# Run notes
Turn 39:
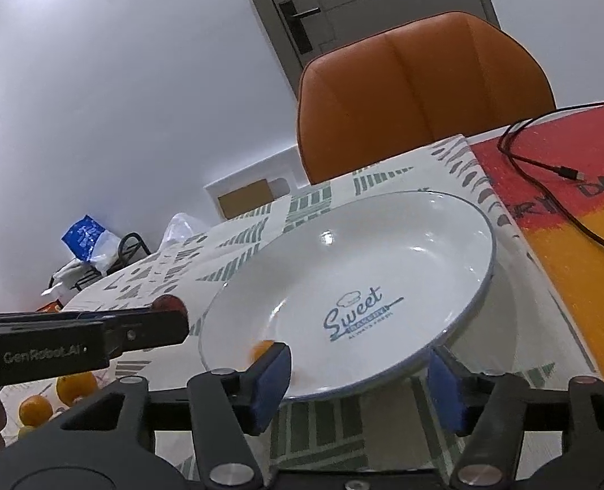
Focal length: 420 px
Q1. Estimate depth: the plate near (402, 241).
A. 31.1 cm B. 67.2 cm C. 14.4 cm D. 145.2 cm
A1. A

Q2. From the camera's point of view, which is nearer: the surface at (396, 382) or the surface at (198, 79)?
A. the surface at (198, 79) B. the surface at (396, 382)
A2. B

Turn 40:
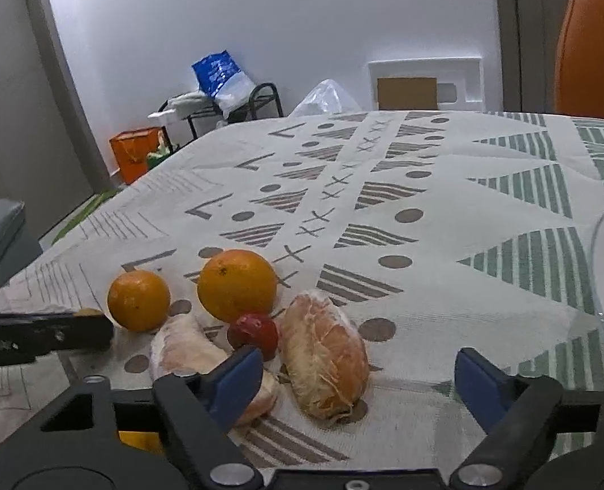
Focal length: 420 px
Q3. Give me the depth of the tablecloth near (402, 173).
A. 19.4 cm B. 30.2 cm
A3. B

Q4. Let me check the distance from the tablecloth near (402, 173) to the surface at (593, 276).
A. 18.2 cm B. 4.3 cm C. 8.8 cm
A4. A

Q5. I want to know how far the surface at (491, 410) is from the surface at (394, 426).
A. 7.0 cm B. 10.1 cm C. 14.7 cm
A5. A

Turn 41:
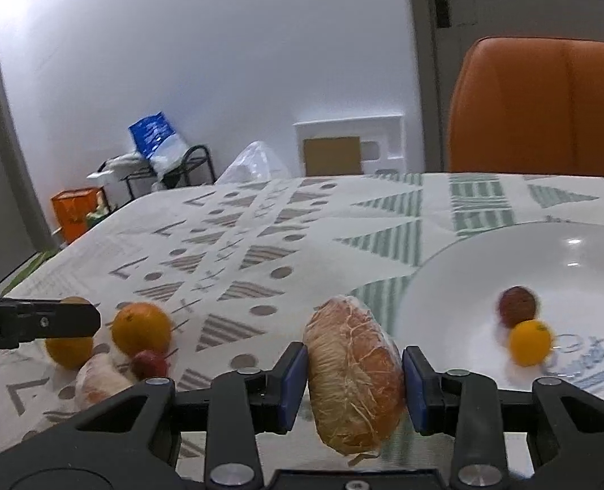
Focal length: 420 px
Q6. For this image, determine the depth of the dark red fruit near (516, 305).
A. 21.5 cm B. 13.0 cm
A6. A

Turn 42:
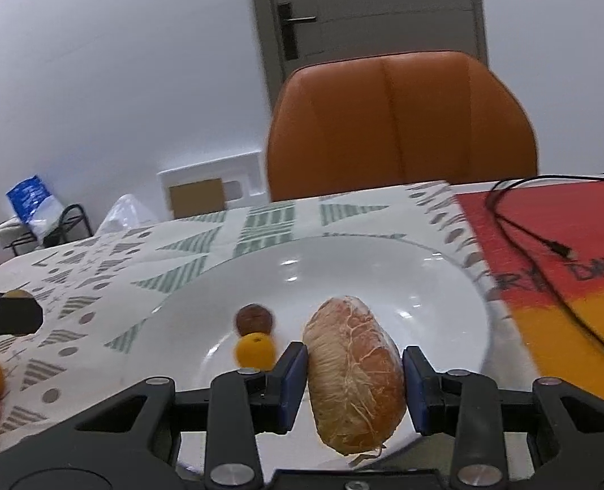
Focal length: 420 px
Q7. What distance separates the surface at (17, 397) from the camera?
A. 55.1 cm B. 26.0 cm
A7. B

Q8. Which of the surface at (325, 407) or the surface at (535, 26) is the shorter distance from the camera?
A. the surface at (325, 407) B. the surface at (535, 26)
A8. A

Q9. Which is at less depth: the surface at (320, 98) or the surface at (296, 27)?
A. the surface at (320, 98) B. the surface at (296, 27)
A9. A

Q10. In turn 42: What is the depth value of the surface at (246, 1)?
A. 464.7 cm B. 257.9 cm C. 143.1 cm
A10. C

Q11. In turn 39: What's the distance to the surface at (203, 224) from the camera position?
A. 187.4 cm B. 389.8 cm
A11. A

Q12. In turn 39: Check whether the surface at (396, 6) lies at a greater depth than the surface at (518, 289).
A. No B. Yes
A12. B

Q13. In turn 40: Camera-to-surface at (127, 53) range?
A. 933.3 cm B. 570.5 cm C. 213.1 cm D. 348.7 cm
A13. C

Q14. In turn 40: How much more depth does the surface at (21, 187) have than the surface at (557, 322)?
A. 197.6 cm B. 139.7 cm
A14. A

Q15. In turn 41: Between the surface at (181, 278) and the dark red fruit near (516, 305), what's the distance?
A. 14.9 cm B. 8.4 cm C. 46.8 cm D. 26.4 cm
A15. D

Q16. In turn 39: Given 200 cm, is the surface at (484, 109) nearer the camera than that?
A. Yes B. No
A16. A

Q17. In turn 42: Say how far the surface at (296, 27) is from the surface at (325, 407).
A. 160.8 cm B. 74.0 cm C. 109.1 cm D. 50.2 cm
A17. A

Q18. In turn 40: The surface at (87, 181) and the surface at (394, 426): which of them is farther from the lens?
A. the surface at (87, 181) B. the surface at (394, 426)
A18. A

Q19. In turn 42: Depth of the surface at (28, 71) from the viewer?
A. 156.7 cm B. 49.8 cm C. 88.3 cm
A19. A

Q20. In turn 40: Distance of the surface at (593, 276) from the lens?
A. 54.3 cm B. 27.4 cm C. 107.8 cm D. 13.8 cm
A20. D

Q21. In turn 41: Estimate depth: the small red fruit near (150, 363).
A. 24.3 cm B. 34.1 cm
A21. A

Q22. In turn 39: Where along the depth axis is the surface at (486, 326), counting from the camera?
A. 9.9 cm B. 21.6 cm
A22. B

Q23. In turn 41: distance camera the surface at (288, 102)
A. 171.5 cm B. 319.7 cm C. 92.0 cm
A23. A

